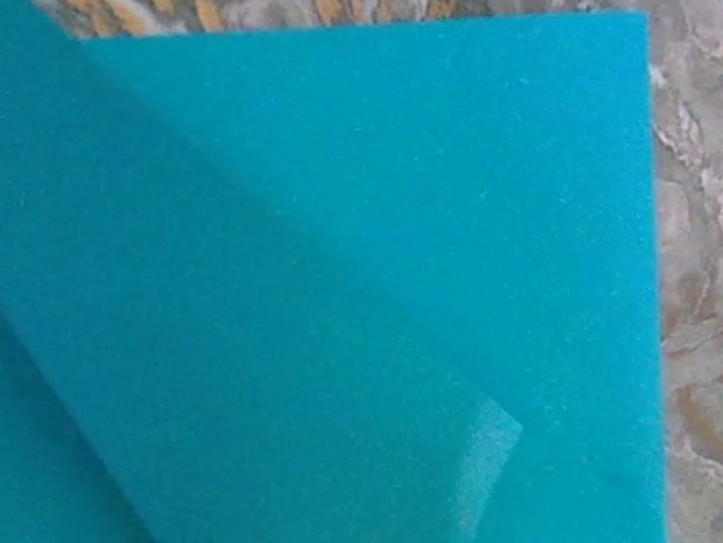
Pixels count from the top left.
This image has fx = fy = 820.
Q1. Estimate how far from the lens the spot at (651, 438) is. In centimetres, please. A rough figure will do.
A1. 10

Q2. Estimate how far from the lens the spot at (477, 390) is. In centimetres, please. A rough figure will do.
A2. 8

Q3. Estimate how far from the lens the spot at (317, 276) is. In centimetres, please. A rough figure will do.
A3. 7

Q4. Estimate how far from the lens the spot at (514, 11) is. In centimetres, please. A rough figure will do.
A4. 9

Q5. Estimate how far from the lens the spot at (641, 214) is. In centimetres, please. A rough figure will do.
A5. 9

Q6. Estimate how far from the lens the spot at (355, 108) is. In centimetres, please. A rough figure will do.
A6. 7

